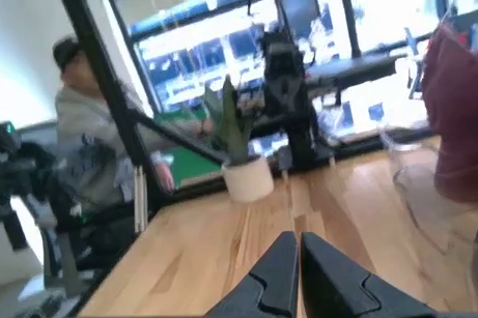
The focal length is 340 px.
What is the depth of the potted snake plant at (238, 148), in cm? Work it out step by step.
True size ≈ 22.4 cm
Endpoints: (221, 92), (254, 200)
Size in pixels = √((254 − 221)² + (200 − 92)²) = 113 px
Depth = focal length × true size / size in pixels = 340 × 22.4 / 113 = 67.4 cm
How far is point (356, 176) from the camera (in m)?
0.66
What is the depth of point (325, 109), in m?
0.59
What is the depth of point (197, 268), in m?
0.51
